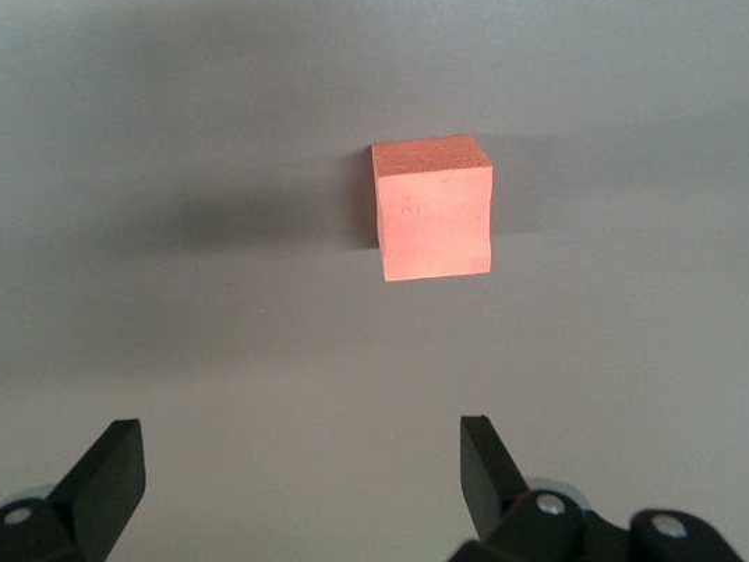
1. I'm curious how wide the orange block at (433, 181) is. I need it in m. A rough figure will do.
0.06 meters
